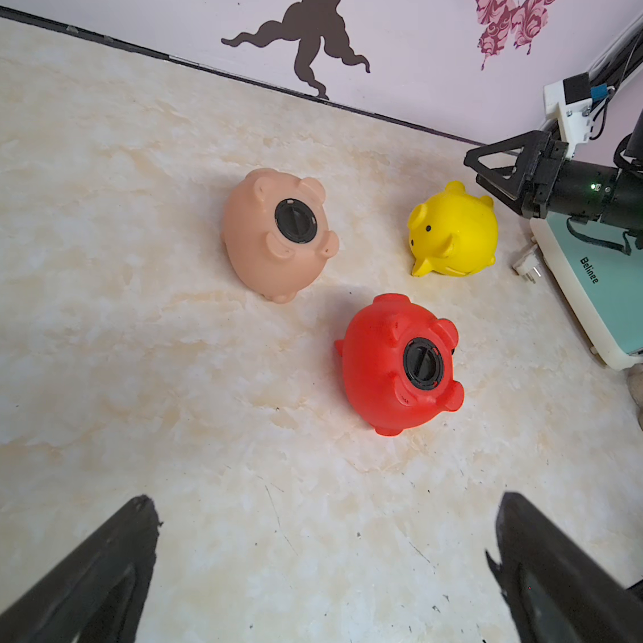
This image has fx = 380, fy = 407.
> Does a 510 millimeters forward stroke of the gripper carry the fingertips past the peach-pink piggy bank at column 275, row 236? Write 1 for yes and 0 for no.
1
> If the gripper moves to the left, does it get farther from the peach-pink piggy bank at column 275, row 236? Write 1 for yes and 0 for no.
0
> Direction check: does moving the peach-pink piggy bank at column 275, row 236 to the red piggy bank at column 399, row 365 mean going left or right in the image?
right
